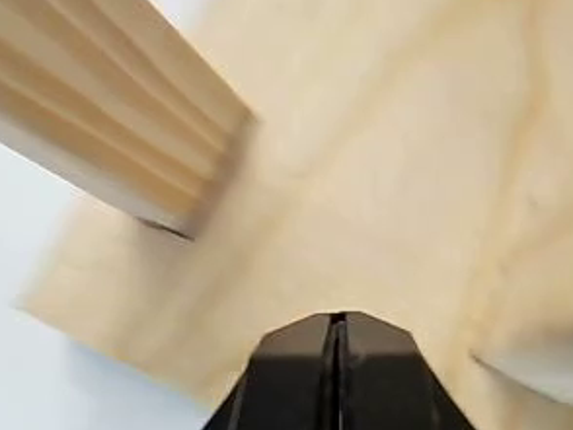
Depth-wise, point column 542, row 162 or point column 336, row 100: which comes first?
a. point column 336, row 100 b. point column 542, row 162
b. point column 542, row 162
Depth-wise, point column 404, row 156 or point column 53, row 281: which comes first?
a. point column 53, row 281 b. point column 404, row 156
b. point column 404, row 156
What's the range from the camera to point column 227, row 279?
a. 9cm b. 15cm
b. 15cm
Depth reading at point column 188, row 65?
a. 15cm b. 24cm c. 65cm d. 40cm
a. 15cm
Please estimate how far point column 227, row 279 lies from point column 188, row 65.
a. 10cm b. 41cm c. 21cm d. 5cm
d. 5cm
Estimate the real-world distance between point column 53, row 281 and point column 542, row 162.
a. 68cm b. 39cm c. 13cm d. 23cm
c. 13cm
